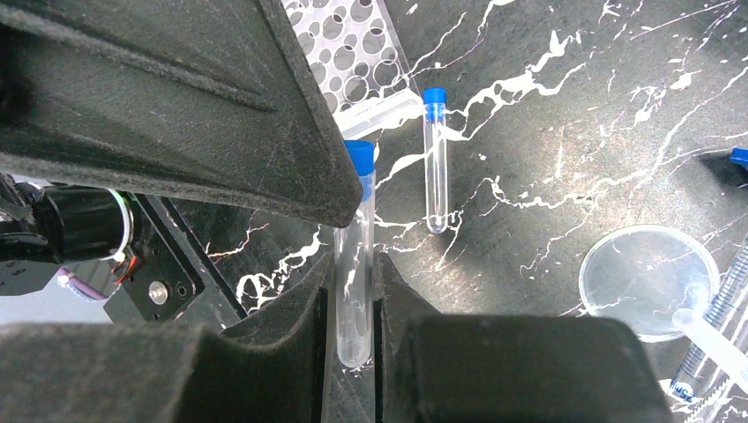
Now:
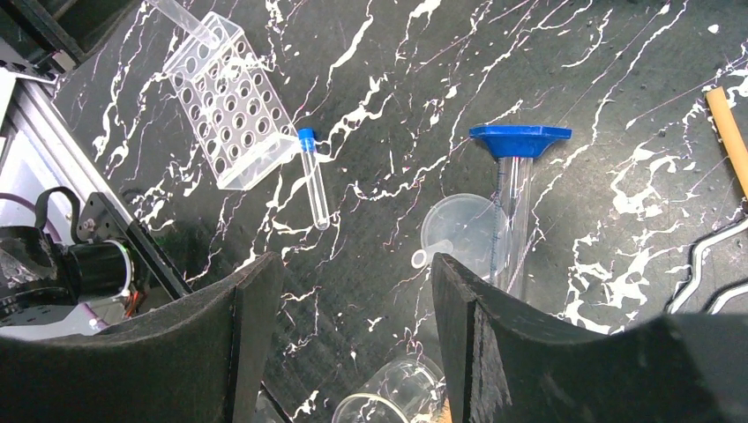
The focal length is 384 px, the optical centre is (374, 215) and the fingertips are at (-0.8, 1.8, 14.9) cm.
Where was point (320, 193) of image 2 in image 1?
[441, 182]
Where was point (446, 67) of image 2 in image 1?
[685, 42]
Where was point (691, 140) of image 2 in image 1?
out of view
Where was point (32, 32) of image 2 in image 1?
out of view
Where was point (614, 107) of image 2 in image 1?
out of view
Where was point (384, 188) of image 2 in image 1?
[539, 194]
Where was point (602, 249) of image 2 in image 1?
out of view
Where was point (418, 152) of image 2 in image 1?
[605, 157]
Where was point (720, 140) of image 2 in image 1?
out of view
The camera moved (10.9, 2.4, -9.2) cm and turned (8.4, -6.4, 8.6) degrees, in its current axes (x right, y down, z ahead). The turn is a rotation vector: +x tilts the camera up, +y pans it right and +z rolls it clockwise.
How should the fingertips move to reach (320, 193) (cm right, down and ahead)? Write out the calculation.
Match in image 1: (441, 182)
Lens distortion: small
Without the rotation = (441, 182) rotated by (-8.4, 6.4, -8.6) degrees = (484, 225)
Disparity in x = 484 - 320 = 164 px
Pixels from centre = 484 - 374 = 110 px
Depth = (focal length * move right - pixels from centre * move ahead) / disparity = (384 * 10.9 - 110 * (-9.2)) / 164 = (4185.6 - (-1012)) / 164 = 5197.6 / 164 = 31.7 cm
Right of the camera = (x - centre x) * depth / focal length = (320 - 374) * 31.7 / 384 = -4.5 cm
Down from the camera = (y - centre y) * depth / focal length = (193 - 215) * 31.7 / 384 = -1.8 cm
Offset = (right, down, depth) - fingertips = (-4.5, -1.8, 31.7) - (-0.8, 1.8, 14.9) = (-3.7, -3.6, 16.8) cm
Between the fingers? no
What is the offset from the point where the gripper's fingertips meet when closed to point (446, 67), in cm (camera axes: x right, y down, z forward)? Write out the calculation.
Match in image 1: (685, 42)
Lens distortion: small
Without the rotation = (685, 42) rotated by (-8.4, 6.4, -8.6) degrees = (712, 45)
Disparity in x = 712 - 446 = 266 px
Pixels from centre = 712 - 374 = 338 px
Depth = (focal length * move right - pixels from centre * move ahead) / disparity = (384 * 10.9 - 338 * (-9.2)) / 266 = (4185.6 - (-3109.6)) / 266 = 7295.2 / 266 = 27.4 cm
Right of the camera = (x - centre x) * depth / focal length = (446 - 374) * 27.4 / 384 = 5.1 cm
Down from the camera = (y - centre y) * depth / focal length = (67 - 215) * 27.4 / 384 = -10.6 cm
Offset = (right, down, depth) - fingertips = (5.1, -10.6, 27.4) - (-0.8, 1.8, 14.9) = (5.9, -12.4, 12.5) cm
Between the fingers? no
